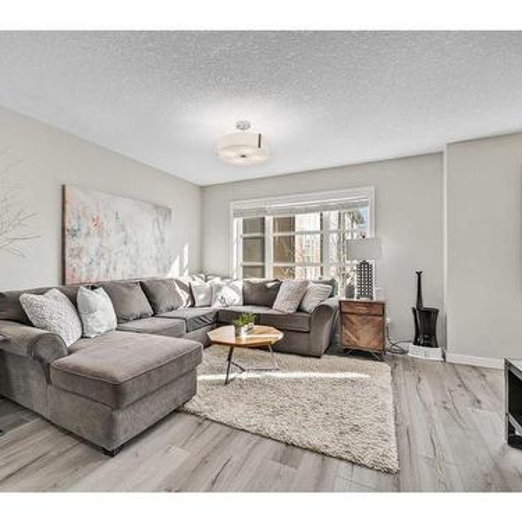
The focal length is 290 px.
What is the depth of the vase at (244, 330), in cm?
277.3
